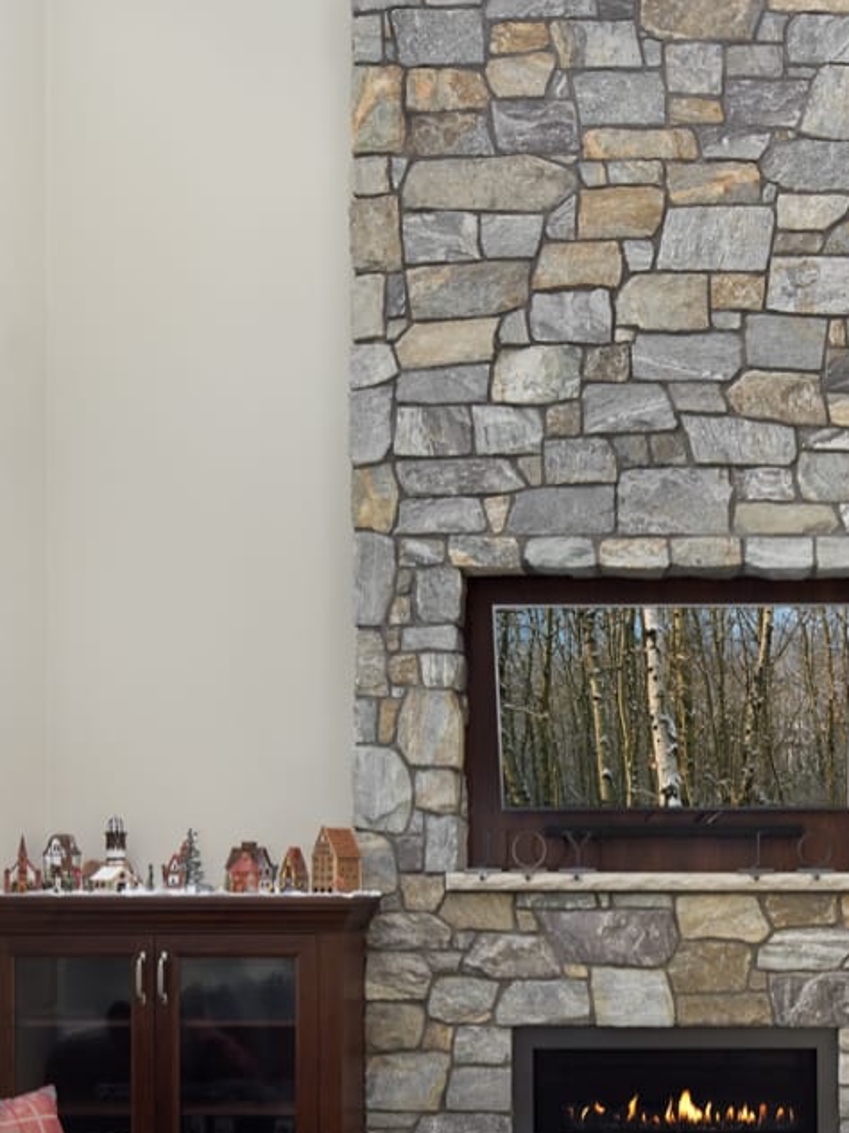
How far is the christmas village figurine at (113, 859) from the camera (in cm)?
637.3
